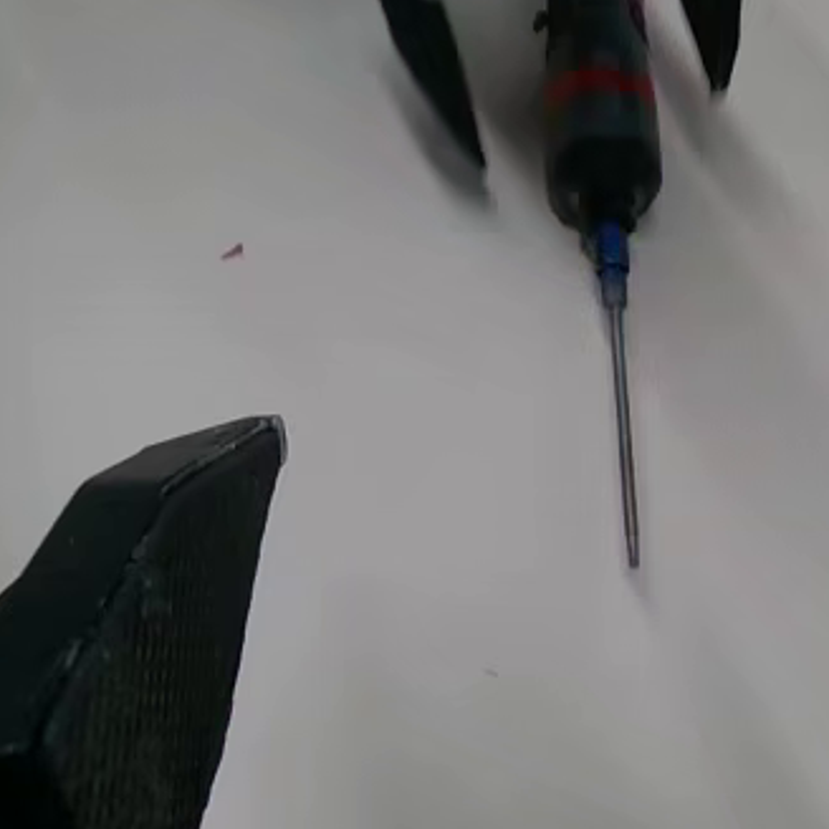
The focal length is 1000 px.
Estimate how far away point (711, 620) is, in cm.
24.6
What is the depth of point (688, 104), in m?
0.336
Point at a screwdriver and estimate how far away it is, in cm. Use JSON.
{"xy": [602, 145], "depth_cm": 27.7}
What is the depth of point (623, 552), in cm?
25.0
